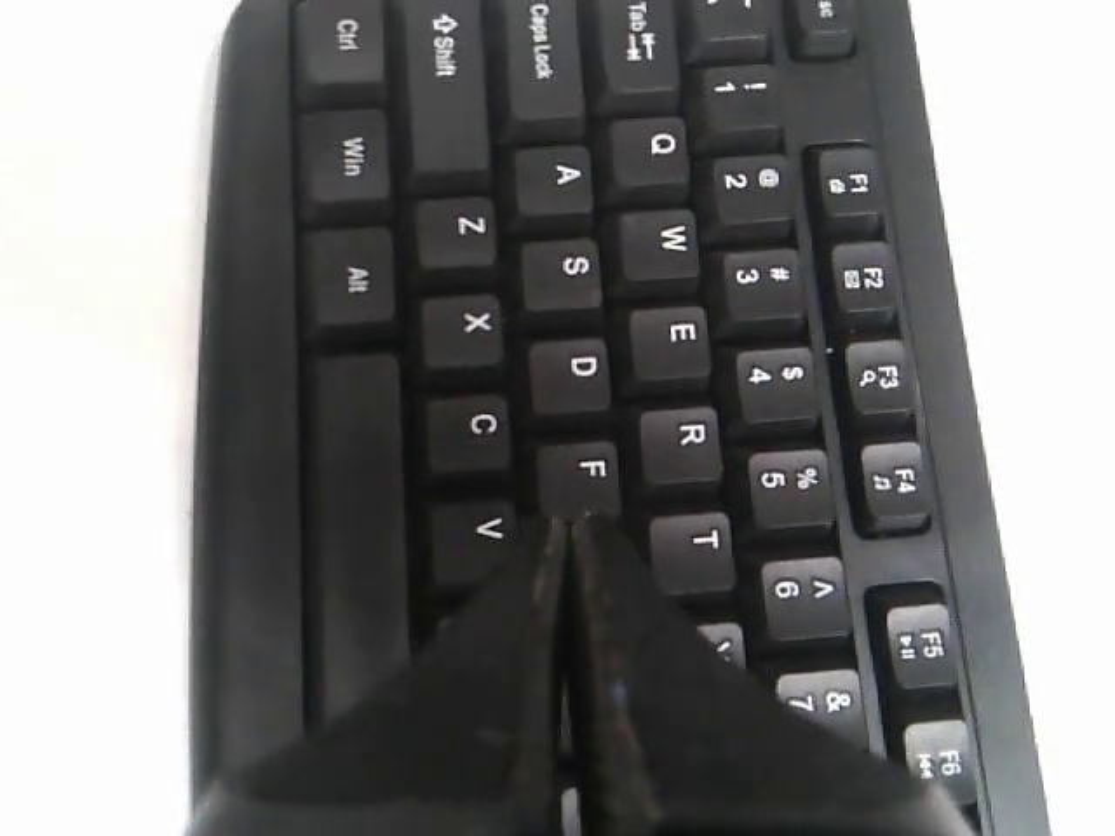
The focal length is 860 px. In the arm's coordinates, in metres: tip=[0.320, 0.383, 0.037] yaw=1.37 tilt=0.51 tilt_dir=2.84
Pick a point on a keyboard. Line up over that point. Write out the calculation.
Keyboard: pixel (554, 256)
Going straight down, the gripper lands at: (552, 602)
Error right in the picture ≈ 0.000 m
Error up in the picture ≈ 0.063 m
Picture right, in the arm's axes = (cos(yaw), sin(yaw)) = (cos(1.37), sin(1.37)) = (0.199, 0.980)
Picture up, in the arm's axes = (-sin(yaw), cos(yaw)) = (-0.980, 0.199)
Move = error right × picture right + error up × picture up = 0.000 × (0.199, 0.980) + 0.063 × (-0.980, 0.199) = (-0.062, 0.013) m
New position = tip + move = (0.320, 0.383) + (-0.062, 0.013) = (0.258, 0.396) m
Length of the move = √((-0.062)² + 0.013²) = 0.063 m
Already lined up (within 0.02 m)? 0.063 ≥ 0.02, so no
